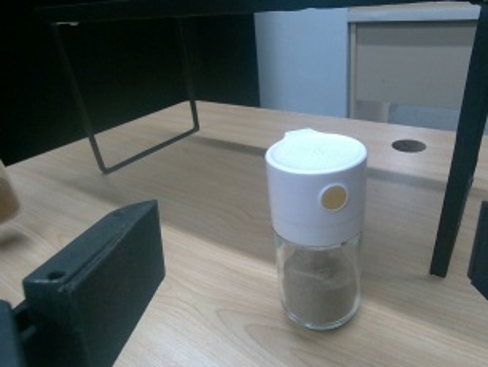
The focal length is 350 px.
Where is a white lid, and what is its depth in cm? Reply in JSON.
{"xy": [314, 158], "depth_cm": 21.3}
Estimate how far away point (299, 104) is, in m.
2.063
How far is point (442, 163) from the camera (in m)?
0.535
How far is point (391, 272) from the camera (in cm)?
32.6
